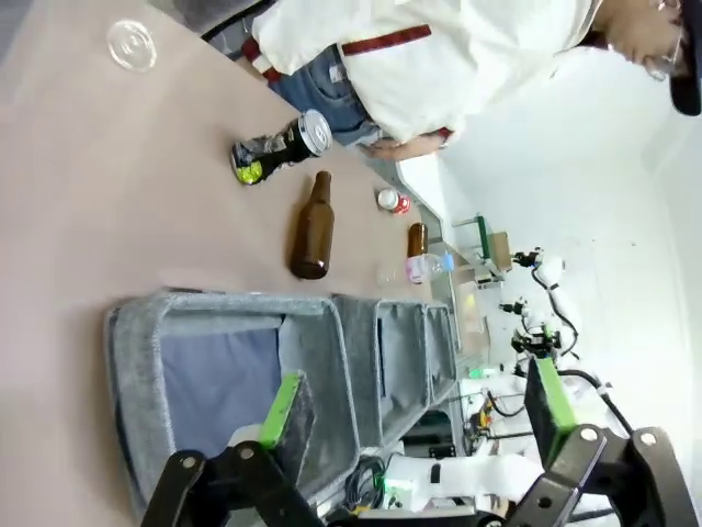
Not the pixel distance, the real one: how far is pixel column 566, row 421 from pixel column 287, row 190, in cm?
Somewhere around 56.2 centimetres.
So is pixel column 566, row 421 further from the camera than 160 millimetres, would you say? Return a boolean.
False
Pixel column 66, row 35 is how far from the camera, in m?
About 0.274 metres.
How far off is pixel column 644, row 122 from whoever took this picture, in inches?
I'd say 105.1 inches.
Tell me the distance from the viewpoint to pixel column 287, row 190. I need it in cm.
Its depth is about 60.8 centimetres.
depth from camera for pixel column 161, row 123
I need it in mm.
Roughly 392 millimetres.
